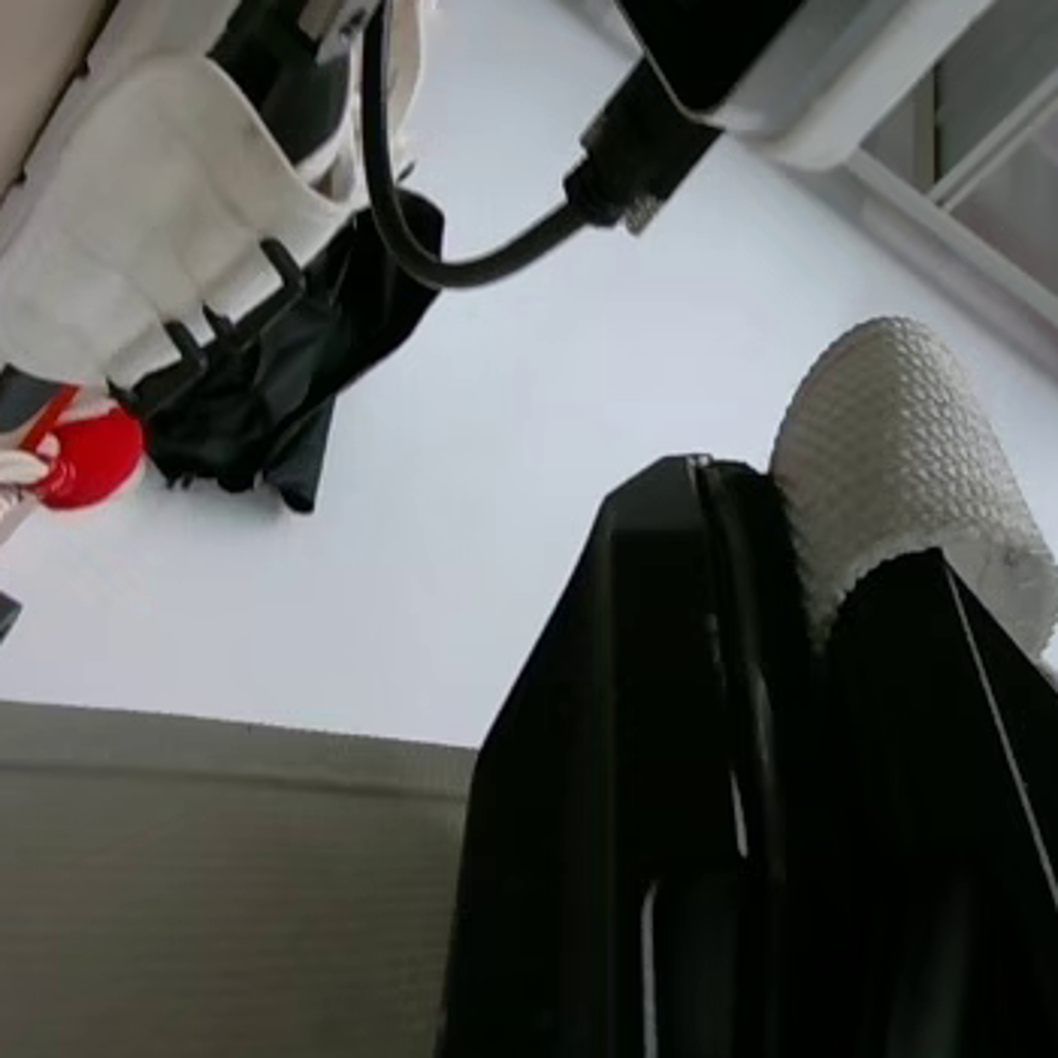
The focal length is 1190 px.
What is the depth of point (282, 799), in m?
0.093
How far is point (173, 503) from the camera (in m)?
0.900
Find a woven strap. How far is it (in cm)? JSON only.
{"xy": [911, 479], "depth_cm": 7.9}
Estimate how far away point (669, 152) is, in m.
0.186
